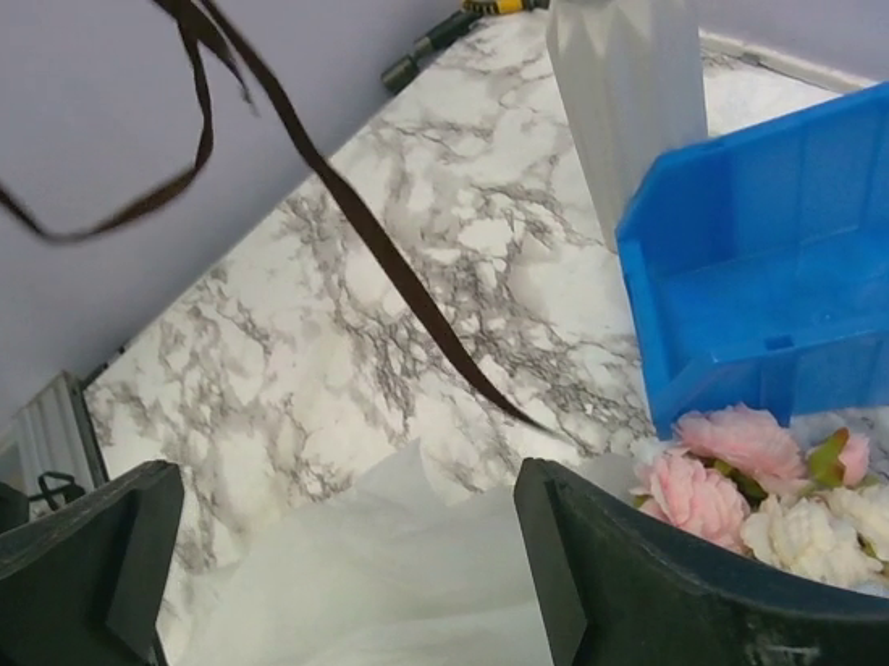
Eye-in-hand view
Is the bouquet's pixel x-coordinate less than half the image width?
no
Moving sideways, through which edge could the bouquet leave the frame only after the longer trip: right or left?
left
